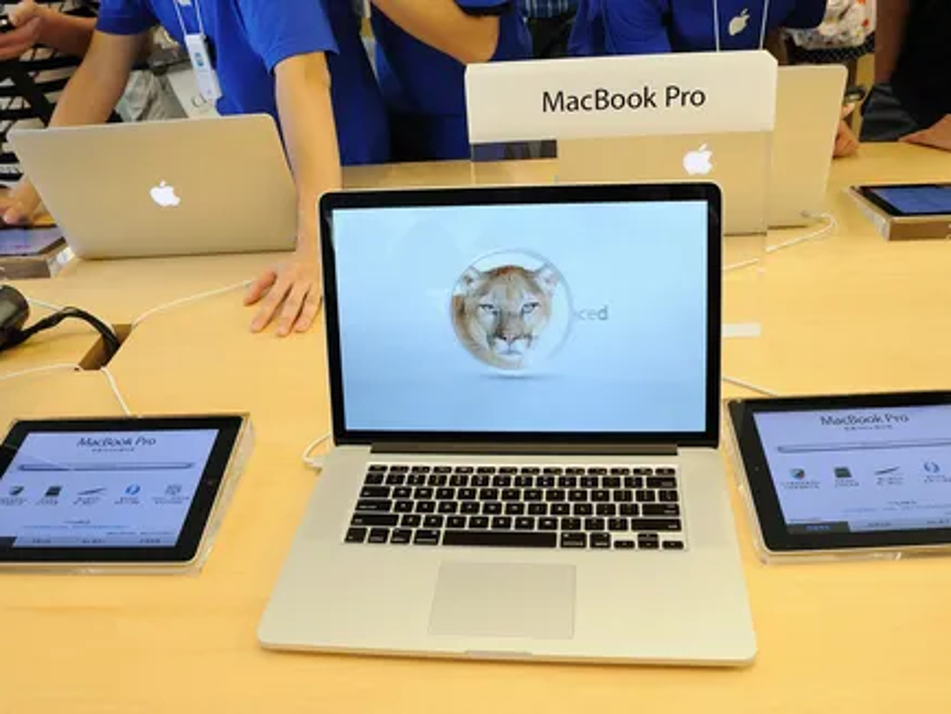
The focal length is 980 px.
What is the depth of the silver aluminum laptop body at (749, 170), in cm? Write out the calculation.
Endpoints: (560, 150), (832, 150)
True size ≈ 36.1 cm
Apparent size = 832 - 560 = 272 px
Distance = focal length * true size / apparent size = 980 * 36.1 / 272 = 130.1 cm
